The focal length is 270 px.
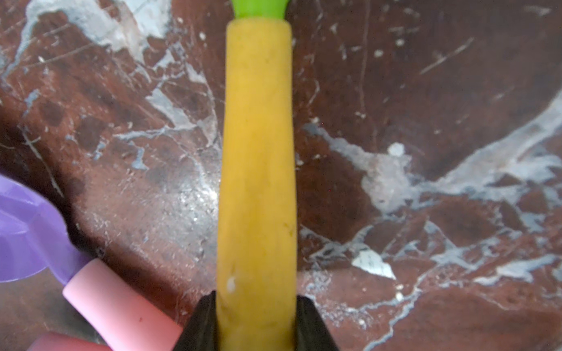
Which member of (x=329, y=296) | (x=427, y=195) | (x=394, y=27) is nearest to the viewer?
(x=394, y=27)

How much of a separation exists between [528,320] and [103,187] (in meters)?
0.168

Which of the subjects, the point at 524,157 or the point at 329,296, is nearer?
the point at 524,157

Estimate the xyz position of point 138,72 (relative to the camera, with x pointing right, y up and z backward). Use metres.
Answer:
(-0.047, 0.032, -0.084)

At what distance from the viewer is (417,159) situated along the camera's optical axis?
9.2 centimetres

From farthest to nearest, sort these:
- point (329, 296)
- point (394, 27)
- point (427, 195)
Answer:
1. point (329, 296)
2. point (427, 195)
3. point (394, 27)

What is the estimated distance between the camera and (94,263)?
0.112m

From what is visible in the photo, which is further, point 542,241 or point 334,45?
point 542,241

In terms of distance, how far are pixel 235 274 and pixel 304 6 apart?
0.071 meters

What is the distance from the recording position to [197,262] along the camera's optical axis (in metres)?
0.117

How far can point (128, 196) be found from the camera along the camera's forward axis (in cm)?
10.5

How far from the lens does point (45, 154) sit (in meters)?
0.099

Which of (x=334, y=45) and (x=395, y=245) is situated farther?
(x=395, y=245)

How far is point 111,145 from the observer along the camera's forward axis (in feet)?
0.315

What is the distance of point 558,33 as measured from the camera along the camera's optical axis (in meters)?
0.075

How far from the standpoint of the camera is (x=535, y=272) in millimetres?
107

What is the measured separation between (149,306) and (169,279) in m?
0.012

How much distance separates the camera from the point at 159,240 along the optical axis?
114 millimetres

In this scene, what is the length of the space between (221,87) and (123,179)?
0.053m

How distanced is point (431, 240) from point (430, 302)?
27mm

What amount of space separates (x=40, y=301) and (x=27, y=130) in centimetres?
9.4

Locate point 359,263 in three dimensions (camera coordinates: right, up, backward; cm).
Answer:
(2.9, -3.1, -11.1)

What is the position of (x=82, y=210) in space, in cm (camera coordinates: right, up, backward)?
(-8.5, -1.4, -11.0)
